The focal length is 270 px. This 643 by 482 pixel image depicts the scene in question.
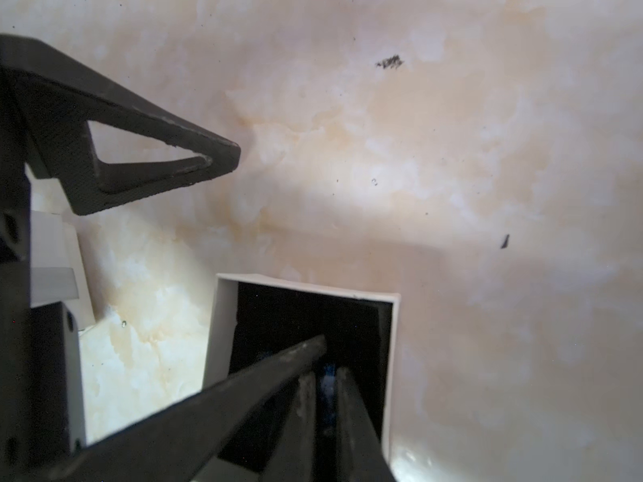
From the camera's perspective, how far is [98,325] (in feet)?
0.57

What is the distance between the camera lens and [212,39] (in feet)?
0.58

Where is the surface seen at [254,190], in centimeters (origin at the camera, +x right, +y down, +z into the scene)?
(-3.7, -2.7, 15.2)

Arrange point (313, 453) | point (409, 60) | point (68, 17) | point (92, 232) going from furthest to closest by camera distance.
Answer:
point (68, 17), point (92, 232), point (409, 60), point (313, 453)

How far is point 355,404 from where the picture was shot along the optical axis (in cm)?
8.1

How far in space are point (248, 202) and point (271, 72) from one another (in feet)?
0.24

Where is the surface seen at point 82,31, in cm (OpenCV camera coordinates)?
(-19.7, -16.2, 22.1)

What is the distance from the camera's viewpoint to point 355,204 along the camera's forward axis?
0.13 metres

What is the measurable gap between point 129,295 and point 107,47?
182 mm

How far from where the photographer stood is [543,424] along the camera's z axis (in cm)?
10.1

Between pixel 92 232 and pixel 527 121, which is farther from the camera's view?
pixel 92 232

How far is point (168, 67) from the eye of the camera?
18.5cm

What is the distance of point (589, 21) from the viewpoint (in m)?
0.11

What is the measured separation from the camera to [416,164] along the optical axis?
0.414 ft

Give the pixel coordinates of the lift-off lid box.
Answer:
(224, 316)

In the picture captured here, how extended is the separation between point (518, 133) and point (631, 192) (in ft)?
0.15

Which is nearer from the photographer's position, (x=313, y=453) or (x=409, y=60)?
(x=313, y=453)

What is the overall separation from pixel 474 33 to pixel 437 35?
0.056 feet
